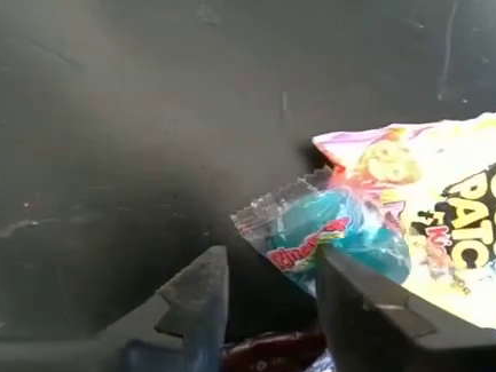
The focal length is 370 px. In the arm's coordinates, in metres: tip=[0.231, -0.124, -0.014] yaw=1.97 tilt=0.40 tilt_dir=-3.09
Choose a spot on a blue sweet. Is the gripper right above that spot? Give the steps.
Blue sweet: at (333, 234)
Going straight down, the gripper lands at: (269, 268)
Offset right in the image ~ 0.015 m
Offset up in the image ~ 0.011 m
Image right, in the arm's axes = (cos(yaw), sin(yaw)) = (cos(1.97), sin(1.97)) = (-0.389, 0.921)
Image up, in the arm's axes = (-sin(yaw), cos(yaw)) = (-0.921, -0.389)
Move = offset right * image right + offset up * image up = 0.015 * (-0.389, 0.921) + 0.011 * (-0.921, -0.389) = (-0.016, 0.010) m
Target = tip + move = (0.231, -0.124) + (-0.016, 0.010) = (0.215, -0.114) m
Distance to move = sqrt((-0.016)**2 + 0.010**2) = 0.019 m
Lined up (within 0.02 m)? 0.019 < 0.02, so yes
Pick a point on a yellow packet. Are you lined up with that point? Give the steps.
Yellow packet: at (474, 218)
Going straight down, the gripper lands at: (269, 268)
Offset right in the image ~ 0.056 m
Offset up in the image ~ 0.015 m
Image right, in the arm's axes = (cos(yaw), sin(yaw)) = (cos(1.97), sin(1.97)) = (-0.389, 0.921)
Image up, in the arm's axes = (-sin(yaw), cos(yaw)) = (-0.921, -0.389)
Move = offset right * image right + offset up * image up = 0.056 * (-0.389, 0.921) + 0.015 * (-0.921, -0.389) = (-0.036, 0.046) m
Target = tip + move = (0.231, -0.124) + (-0.036, 0.046) = (0.195, -0.078) m
Distance to move = sqrt((-0.036)**2 + 0.046**2) = 0.058 m
Lined up (within 0.02 m)? 0.058 >= 0.02, so no
